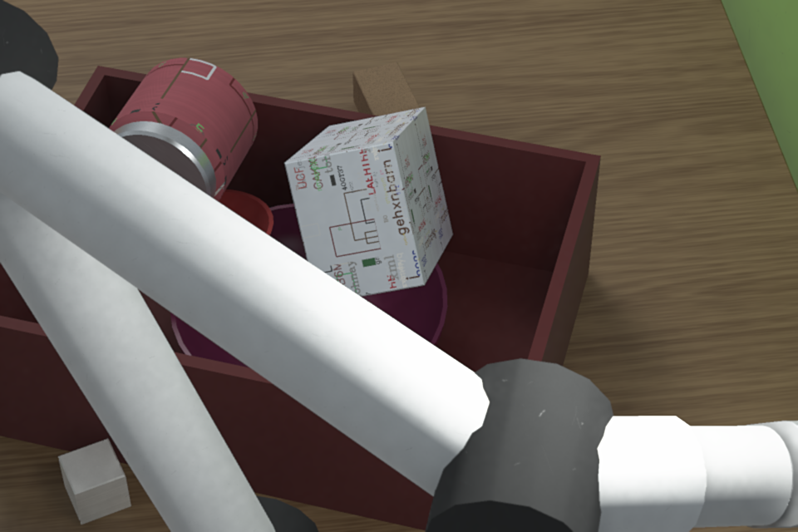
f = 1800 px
lens-to-cube at (x=95, y=481) distance - 118 centimetres
camera-to-box at (x=371, y=202) distance - 113 centimetres
depth of the jar at (x=191, y=122) - 121 centimetres
measured depth of point (x=109, y=314) - 88 centimetres
farther of point (x=416, y=519) and point (x=559, y=516) - point (x=416, y=519)
depth reading for point (x=424, y=313) - 128 centimetres
